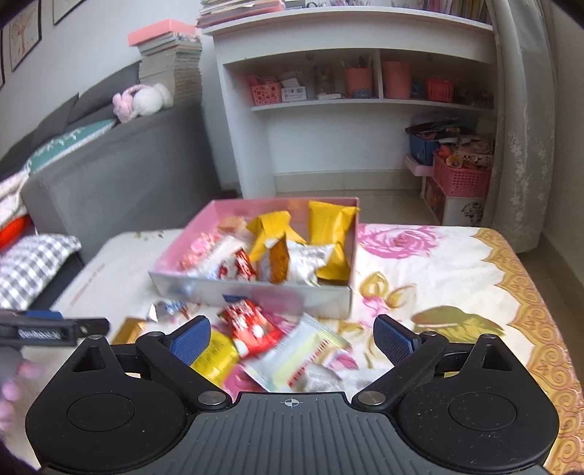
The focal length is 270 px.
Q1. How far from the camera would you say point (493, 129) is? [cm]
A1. About 67.9 centimeters.

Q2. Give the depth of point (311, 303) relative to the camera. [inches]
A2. Somewhere near 10.6 inches.

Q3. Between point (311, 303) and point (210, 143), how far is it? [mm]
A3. approx 1078 millimeters

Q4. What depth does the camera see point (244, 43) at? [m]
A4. Estimated at 0.583 meters.

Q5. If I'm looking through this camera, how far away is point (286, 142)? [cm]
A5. 115.2 centimeters.

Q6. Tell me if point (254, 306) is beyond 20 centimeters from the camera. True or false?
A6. True.

